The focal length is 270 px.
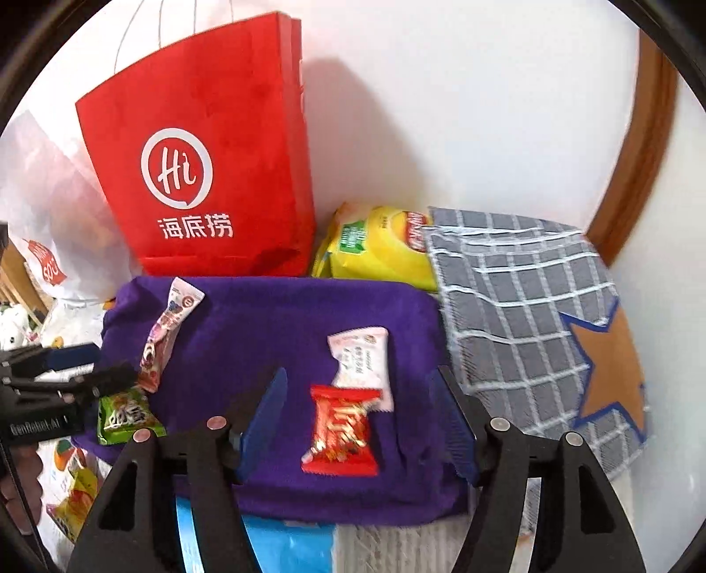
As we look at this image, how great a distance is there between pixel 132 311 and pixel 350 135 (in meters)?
0.322

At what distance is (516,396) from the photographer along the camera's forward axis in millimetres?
186

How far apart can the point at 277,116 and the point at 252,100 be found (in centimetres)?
2.3

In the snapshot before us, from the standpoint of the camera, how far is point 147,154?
0.161 metres

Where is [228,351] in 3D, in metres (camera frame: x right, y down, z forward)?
(-0.126, 0.049, 0.239)

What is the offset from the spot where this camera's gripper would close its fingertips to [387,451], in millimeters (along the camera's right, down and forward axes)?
(21, 78, 53)

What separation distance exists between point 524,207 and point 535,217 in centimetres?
3.0

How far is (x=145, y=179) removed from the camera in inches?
7.10

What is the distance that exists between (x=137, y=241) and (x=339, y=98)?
285 millimetres

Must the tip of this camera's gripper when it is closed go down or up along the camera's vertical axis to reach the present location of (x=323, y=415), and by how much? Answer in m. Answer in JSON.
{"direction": "down", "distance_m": 0.050}

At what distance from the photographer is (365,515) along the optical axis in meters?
0.133

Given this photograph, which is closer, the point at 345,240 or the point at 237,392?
the point at 237,392

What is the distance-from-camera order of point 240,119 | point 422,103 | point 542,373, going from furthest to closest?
point 422,103
point 542,373
point 240,119

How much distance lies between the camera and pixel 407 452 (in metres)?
0.175

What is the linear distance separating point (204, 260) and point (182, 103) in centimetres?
17.1

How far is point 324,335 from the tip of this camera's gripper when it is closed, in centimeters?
12.8

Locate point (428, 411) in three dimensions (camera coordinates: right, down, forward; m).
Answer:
(0.051, 0.082, 0.183)

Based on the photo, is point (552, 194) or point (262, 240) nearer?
point (262, 240)

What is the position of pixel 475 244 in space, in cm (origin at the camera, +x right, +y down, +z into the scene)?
(12.8, -6.1, 27.5)

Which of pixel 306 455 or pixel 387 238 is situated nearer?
pixel 306 455

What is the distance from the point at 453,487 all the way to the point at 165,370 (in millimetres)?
275

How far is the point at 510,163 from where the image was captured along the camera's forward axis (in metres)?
0.284

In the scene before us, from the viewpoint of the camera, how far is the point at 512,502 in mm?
42

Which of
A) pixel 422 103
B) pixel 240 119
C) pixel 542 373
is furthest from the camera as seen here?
pixel 422 103

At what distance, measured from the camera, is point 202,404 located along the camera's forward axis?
7.93 inches

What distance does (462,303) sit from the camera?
21.5 cm

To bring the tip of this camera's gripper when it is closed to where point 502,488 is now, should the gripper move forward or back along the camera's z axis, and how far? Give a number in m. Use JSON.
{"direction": "back", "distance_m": 0.082}
